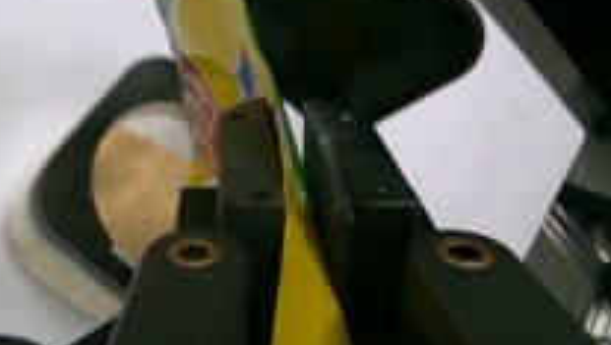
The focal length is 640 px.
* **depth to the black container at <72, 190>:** 0.186 m
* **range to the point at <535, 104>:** 0.450 m
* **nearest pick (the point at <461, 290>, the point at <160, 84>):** the point at <461, 290>
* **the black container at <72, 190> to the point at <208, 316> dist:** 0.136 m
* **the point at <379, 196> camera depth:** 0.087 m
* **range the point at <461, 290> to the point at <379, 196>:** 0.019 m
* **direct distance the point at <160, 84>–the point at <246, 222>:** 0.136 m
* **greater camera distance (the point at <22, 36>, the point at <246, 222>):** the point at <22, 36>
